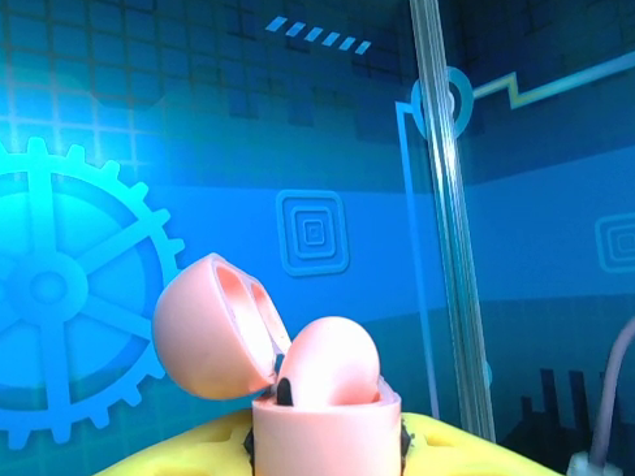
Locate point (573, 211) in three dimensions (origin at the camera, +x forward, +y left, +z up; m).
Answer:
(0.706, -0.359, 0.037)

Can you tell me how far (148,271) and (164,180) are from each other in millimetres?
104

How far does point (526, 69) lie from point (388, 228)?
0.311 meters

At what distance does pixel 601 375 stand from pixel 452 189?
0.354m

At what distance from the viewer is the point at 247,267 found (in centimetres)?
62.0

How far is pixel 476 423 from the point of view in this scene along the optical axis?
0.807m

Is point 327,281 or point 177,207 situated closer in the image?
point 177,207

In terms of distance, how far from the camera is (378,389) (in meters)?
0.075

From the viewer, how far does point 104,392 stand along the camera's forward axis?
498 mm

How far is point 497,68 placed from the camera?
31.11 inches

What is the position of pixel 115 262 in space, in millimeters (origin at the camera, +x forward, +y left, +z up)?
(524, 209, -25)

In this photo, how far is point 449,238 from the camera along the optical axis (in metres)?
0.835

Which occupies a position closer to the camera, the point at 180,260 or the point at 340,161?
the point at 180,260

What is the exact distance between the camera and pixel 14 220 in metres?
0.474

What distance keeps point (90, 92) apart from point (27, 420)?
1.079 ft

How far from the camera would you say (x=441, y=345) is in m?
0.815

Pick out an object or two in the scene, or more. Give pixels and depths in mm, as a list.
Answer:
- case lid (211, 328): 69 mm

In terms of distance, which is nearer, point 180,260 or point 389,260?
point 180,260
